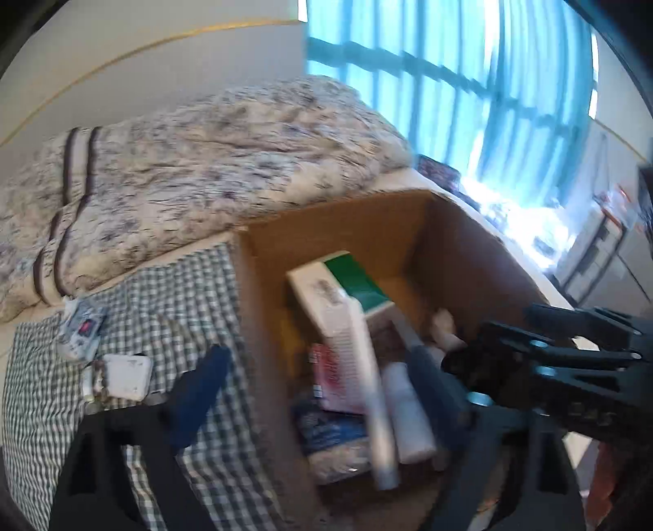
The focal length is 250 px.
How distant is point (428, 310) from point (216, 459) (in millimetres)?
319

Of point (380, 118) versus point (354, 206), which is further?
point (380, 118)

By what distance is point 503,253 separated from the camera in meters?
0.18

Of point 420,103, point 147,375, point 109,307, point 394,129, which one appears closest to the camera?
point 147,375

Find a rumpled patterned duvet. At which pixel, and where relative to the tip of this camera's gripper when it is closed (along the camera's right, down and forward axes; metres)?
[204,163], offset (-0.286, -0.329, 0.416)

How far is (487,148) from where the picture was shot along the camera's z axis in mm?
1576

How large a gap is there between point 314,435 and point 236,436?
0.355ft

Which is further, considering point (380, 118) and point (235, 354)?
point (380, 118)

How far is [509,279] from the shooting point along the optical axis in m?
0.18

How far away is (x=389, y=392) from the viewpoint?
20.5 centimetres

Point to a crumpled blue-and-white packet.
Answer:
(82, 331)

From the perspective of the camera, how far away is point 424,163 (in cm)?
166.2

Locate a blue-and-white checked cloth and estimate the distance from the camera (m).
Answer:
(172,294), 0.367 m

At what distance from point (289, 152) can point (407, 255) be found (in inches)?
14.84

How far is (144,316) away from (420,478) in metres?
0.43

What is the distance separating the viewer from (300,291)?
0.833 feet

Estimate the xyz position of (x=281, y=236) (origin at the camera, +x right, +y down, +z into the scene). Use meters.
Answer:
(-0.036, -0.043, 0.248)

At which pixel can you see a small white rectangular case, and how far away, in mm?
(127, 376), 245 mm

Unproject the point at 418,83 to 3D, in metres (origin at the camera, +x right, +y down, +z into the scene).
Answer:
(0.660, -1.276, 1.160)

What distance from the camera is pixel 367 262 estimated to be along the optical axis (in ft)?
1.04

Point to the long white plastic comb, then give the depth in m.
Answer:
[369, 384], 0.186 m

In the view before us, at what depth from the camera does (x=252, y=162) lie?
0.50 meters
